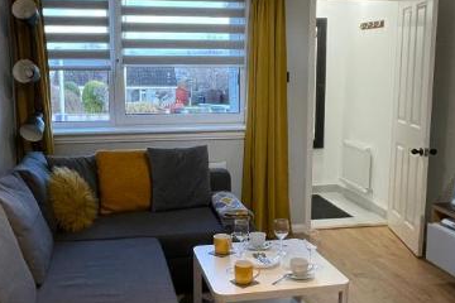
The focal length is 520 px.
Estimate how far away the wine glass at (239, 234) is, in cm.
294.9
